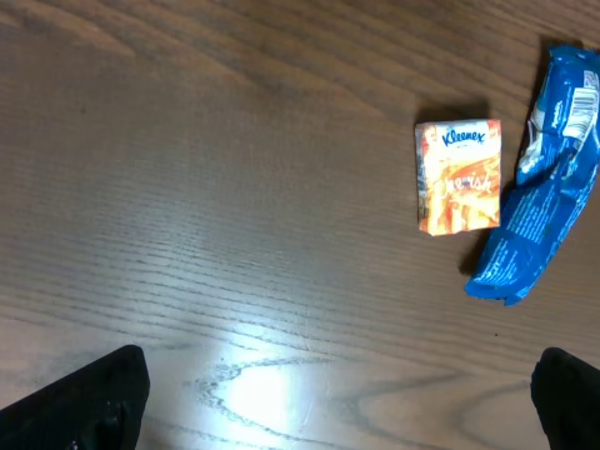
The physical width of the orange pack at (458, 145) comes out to 55 mm.
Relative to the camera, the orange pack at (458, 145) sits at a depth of 259 mm.
